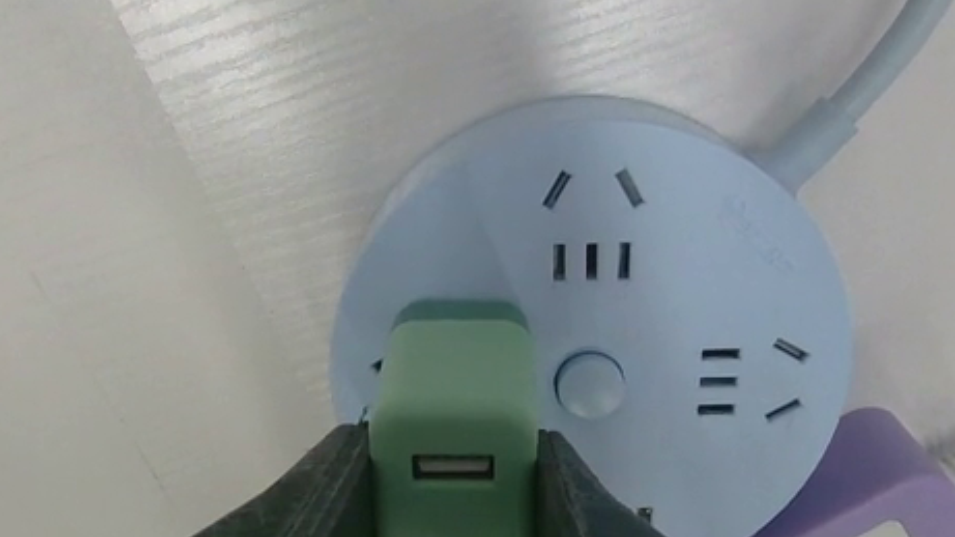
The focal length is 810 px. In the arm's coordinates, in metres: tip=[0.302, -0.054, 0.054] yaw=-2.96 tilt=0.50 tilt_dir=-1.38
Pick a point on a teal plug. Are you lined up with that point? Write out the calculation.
Teal plug: pixel (454, 421)
Where the gripper would land: (458, 440)
Gap right in the picture ~ 0.000 m
Gap up in the picture ~ 0.012 m
Picture right, in the arm's axes = (cos(yaw), sin(yaw)) = (cos(-2.96), sin(-2.96)) = (-0.984, -0.181)
Picture up, in the arm's axes = (-sin(yaw), cos(yaw)) = (0.181, -0.984)
Move = gap right * picture right + gap up * picture up = 0.000 * (-0.984, -0.181) + 0.012 * (0.181, -0.984) = (0.002, -0.012) m
Target = tip + move = (0.302, -0.054) + (0.002, -0.012) = (0.304, -0.066) m
Length of the move = sqrt(0.002**2 + (-0.012)**2) = 0.012 m
Lined up (within 0.02 m)? 0.012 < 0.02, so yes
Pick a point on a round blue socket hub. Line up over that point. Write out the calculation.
Round blue socket hub: pixel (674, 283)
Where the gripper would land: (458, 440)
Gap right in the picture ~ 0.041 m
Gap up in the picture ~ 0.024 m
Picture right, in the arm's axes = (cos(yaw), sin(yaw)) = (cos(-2.96), sin(-2.96)) = (-0.984, -0.181)
Picture up, in the arm's axes = (-sin(yaw), cos(yaw)) = (0.181, -0.984)
Move = gap right * picture right + gap up * picture up = 0.041 * (-0.984, -0.181) + 0.024 * (0.181, -0.984) = (-0.036, -0.031) m
Target = tip + move = (0.302, -0.054) + (-0.036, -0.031) = (0.266, -0.085) m
Length of the move = sqrt((-0.036)**2 + (-0.031)**2) = 0.048 m
Lined up before moving (within 0.02 m)? 0.048 >= 0.02, so no
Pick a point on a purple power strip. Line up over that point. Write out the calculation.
Purple power strip: pixel (877, 477)
Where the gripper would land: (458, 440)
Gap right in the picture ~ 0.093 m
Gap up in the picture ~ -0.022 m
Picture right, in the arm's axes = (cos(yaw), sin(yaw)) = (cos(-2.96), sin(-2.96)) = (-0.984, -0.181)
Picture up, in the arm's axes = (-sin(yaw), cos(yaw)) = (0.181, -0.984)
Move = gap right * picture right + gap up * picture up = 0.093 * (-0.984, -0.181) + (-0.022) * (0.181, -0.984) = (-0.095, 0.005) m
Target = tip + move = (0.302, -0.054) + (-0.095, 0.005) = (0.207, -0.049) m
Length of the move = sqrt((-0.095)**2 + 0.005**2) = 0.095 m
Lined up before moving (within 0.02 m)? 0.095 >= 0.02, so no
